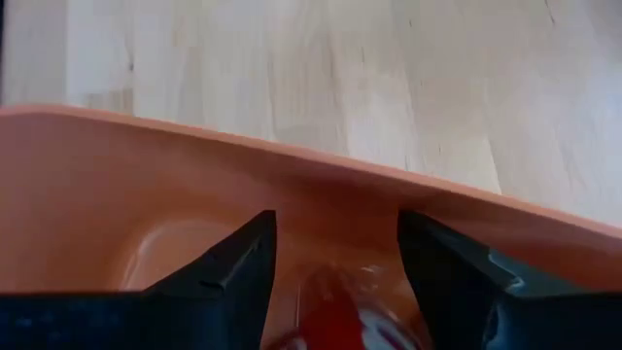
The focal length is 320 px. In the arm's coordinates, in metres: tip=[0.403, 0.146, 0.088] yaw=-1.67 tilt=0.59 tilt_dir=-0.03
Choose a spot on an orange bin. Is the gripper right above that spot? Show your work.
Orange bin: at (156, 195)
Spot straight below the gripper: (337, 234)
Gap right in the picture ≈ -0.085 m
Gap up in the picture ≈ 0.017 m
Picture right, in the arm's axes = (cos(yaw), sin(yaw)) = (cos(-1.67), sin(-1.67)) = (-0.099, -0.995)
Picture up, in the arm's axes = (-sin(yaw), cos(yaw)) = (0.995, -0.099)
Move = gap right · picture right + gap up · picture up = -0.085 · (-0.099, -0.995) + 0.017 · (0.995, -0.099) = (0.025, 0.083) m
Target = tip + move = (0.403, 0.146) + (0.025, 0.083) = (0.428, 0.229) m
Length of the move = √(0.025² + 0.083²) = 0.087 m
Lined up (within 0.02 m)? 0.087 ≥ 0.02, so no
